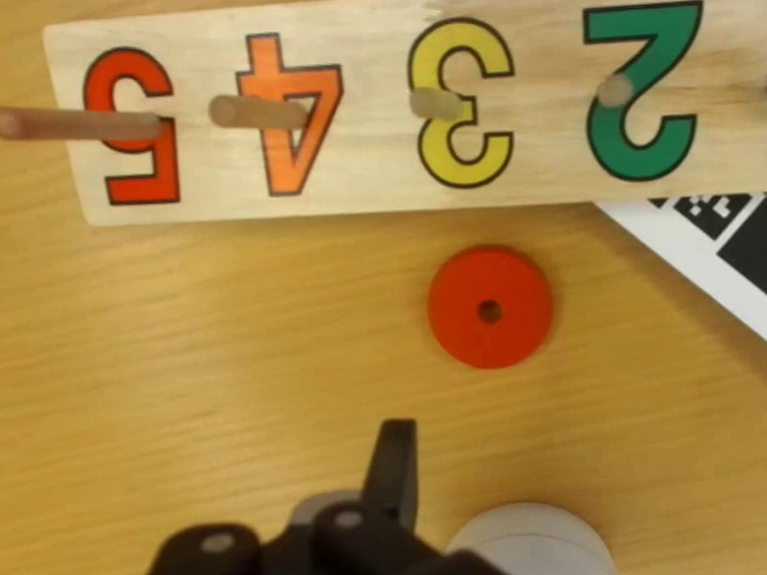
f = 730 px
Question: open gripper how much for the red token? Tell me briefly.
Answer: A gripper closing on the red token needs an opening of about 3.7 cm.

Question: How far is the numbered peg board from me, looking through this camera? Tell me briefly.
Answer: The distance between the lens and the numbered peg board is 18.4 cm.

